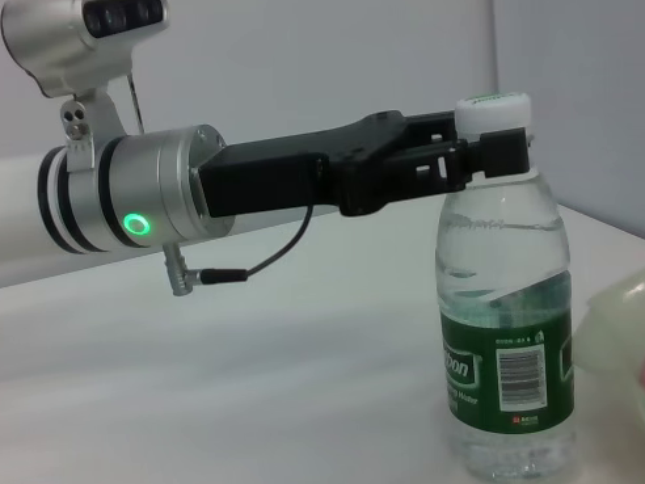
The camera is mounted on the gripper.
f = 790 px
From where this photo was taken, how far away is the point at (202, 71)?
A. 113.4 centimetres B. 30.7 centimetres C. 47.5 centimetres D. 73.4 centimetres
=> D
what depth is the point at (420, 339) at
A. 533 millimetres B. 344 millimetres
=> A
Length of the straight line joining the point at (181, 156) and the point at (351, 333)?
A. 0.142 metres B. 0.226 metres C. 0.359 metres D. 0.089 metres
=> B
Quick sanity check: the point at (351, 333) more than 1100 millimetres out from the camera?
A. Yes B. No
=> B
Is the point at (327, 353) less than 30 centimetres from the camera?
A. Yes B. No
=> B
